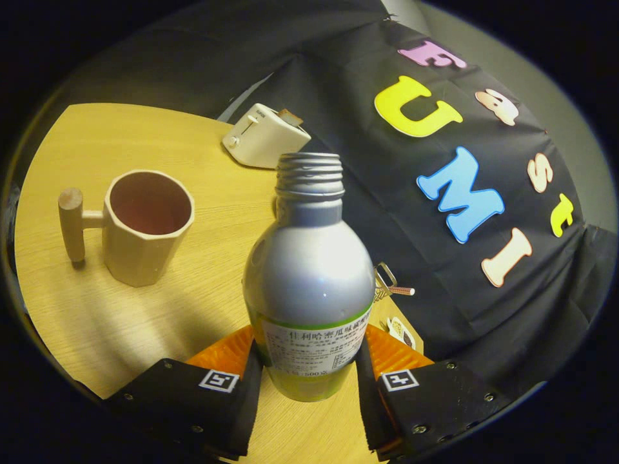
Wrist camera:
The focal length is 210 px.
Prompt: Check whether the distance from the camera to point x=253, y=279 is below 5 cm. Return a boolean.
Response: false

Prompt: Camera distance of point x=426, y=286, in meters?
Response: 0.665 m

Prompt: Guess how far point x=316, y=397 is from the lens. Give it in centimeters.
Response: 10.6 cm

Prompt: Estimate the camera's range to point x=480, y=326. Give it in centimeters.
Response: 55.4 cm

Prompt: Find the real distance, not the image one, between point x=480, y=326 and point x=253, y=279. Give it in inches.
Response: 37.4 in

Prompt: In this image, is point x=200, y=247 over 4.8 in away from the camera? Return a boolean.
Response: true

